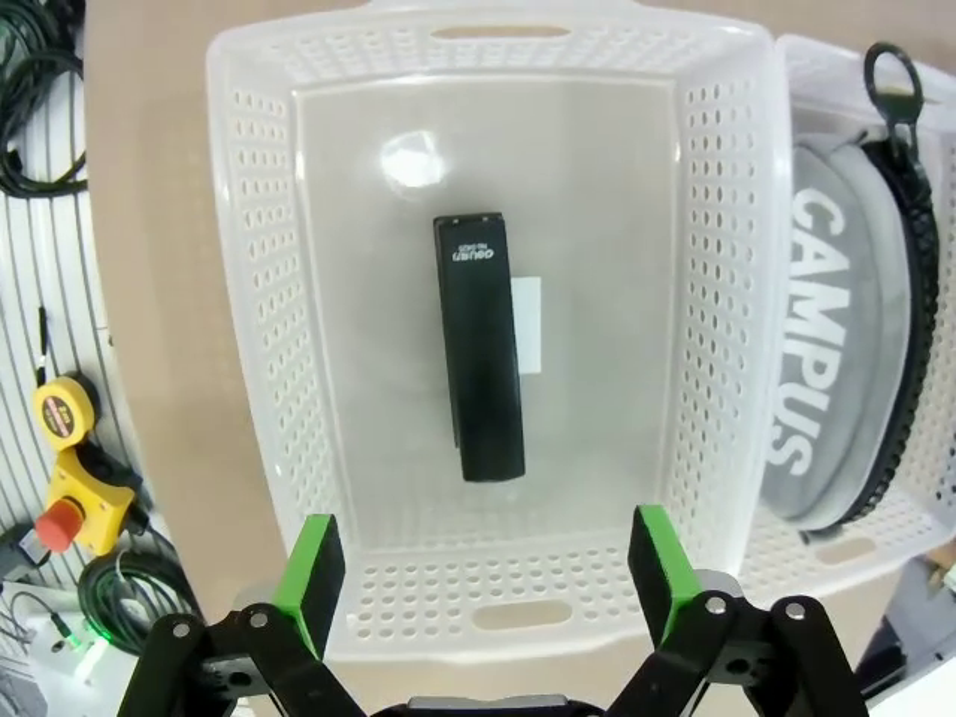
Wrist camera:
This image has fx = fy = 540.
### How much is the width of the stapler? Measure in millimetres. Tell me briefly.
Probably around 29 mm.

